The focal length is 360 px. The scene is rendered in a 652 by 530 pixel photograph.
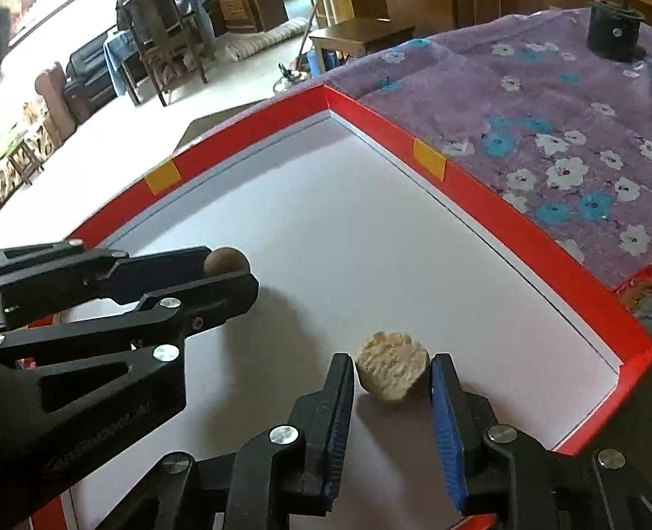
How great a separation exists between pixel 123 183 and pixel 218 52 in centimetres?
192.2

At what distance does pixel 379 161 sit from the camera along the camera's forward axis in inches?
8.10

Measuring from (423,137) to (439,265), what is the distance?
0.110 meters

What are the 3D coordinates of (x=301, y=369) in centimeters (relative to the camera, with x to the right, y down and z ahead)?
(-1.0, 4.1, 13.9)

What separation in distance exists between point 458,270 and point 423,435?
7.1 cm

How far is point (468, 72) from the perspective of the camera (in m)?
0.260

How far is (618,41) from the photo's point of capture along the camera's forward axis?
0.749 feet

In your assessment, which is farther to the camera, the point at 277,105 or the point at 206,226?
the point at 277,105

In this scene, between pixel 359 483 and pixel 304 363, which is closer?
pixel 359 483

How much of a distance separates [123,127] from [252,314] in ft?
10.314

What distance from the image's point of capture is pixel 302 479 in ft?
0.229

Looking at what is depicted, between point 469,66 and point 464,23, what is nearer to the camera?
point 469,66

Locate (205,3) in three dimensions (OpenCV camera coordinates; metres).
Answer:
(-1.535, -2.982, 3.224)

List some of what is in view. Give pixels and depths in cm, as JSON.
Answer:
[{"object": "black container", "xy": [614, 24], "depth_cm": 21.9}, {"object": "pale cut fruit chunk", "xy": [392, 372], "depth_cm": 11.2}, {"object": "purple flowered cloth", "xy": [588, 139], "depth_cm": 18.3}]

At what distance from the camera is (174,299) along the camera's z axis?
0.375 ft

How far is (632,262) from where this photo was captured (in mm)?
128

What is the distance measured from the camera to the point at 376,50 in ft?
3.601

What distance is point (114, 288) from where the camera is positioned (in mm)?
129
